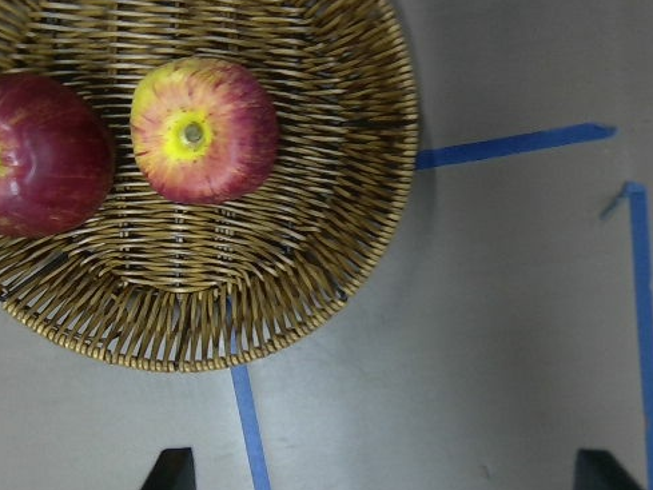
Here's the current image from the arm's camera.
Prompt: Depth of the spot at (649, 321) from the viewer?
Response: That's 36.0 cm.

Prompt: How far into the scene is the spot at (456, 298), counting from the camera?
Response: Its depth is about 35.9 cm.

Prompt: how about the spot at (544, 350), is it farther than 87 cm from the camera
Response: No.

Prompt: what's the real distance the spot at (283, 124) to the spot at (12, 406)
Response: About 23.9 cm.

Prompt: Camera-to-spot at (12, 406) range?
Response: About 37.9 cm from the camera.

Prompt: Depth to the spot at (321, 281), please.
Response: Looks like 33.0 cm.

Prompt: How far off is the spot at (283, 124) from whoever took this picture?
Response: The spot at (283, 124) sits about 33.6 cm away.

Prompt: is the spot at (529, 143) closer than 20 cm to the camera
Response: No.

